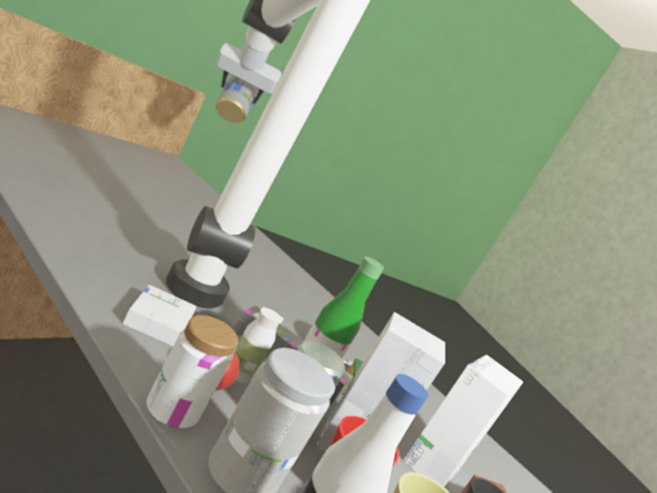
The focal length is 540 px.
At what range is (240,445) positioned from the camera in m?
0.536

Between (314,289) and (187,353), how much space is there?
0.663 m

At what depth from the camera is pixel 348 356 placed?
3.249 ft

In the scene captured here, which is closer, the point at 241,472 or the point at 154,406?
the point at 241,472

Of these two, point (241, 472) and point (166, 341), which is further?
point (166, 341)

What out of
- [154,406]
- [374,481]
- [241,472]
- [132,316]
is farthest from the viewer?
[132,316]

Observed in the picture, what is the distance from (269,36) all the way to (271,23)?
0.045 metres

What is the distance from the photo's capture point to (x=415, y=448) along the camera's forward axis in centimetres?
76.1

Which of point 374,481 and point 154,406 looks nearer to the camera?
point 374,481

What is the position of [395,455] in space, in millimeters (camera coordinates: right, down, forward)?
(77, 239, 614)

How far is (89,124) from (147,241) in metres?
0.624

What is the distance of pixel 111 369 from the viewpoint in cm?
63.7

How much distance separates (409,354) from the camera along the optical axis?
0.649 metres

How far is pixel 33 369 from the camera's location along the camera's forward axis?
157.1 cm

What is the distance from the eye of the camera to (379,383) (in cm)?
66.3

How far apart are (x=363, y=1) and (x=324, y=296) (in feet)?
2.147

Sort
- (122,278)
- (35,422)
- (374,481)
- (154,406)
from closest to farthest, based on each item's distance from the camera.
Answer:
(374,481) < (154,406) < (122,278) < (35,422)

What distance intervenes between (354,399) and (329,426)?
0.173 feet

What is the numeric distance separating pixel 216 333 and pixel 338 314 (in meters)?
0.193

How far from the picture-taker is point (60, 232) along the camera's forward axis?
865 mm

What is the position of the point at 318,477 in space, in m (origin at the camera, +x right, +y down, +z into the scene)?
(-0.008, 0.193, 0.448)

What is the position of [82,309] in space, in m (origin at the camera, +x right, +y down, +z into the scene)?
(-0.326, 0.084, 0.710)

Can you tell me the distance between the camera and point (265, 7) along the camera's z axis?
101.4 centimetres
